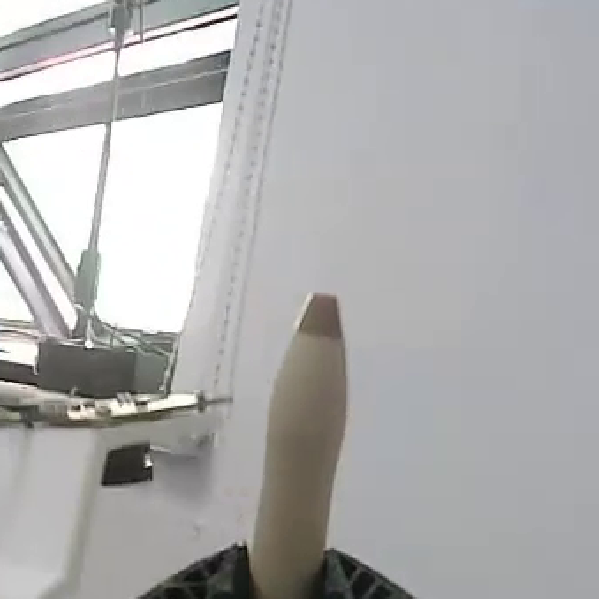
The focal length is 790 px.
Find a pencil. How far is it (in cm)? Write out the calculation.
Pixel: (299, 423)
Endpoints: (247, 556), (319, 567)
Apparent span = √((319 − 247)² + (567 − 556)²) = 73 px
Real span ≈ 1.1 cm
Depth = focal length × real span ÷ apparent span = 790 × 1.1 ÷ 73 = 11.9 cm
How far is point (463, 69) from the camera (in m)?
0.638
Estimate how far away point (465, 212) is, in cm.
62.7
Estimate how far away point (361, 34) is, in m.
0.703
